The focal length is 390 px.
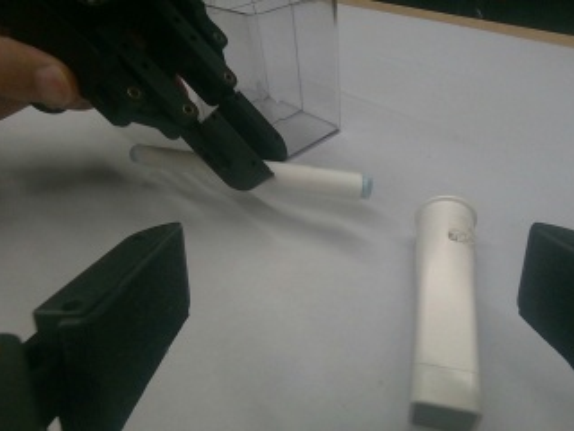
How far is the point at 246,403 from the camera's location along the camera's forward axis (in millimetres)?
134

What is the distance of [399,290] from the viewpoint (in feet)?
0.532

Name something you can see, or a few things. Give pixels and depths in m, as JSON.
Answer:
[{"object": "stick", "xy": [318, 180], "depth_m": 0.187}]

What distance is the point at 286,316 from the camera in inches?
6.26

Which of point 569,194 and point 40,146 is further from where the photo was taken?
point 40,146

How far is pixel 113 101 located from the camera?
0.524 feet

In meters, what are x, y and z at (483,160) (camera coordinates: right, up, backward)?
(0.117, 0.033, -0.224)

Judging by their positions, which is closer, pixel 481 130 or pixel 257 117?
pixel 257 117

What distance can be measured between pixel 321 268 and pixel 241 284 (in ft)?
0.120

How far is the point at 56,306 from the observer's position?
61mm

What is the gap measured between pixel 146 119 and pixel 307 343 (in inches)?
4.39

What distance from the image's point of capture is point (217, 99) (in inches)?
7.76

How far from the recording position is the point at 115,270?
0.071m

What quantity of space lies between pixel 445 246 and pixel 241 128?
0.374 ft

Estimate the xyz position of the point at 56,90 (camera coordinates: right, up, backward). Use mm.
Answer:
(-86, 47, -152)

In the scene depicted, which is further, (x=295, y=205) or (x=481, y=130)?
(x=481, y=130)

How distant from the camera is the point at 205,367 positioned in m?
0.147

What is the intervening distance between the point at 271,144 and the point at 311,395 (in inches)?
4.67
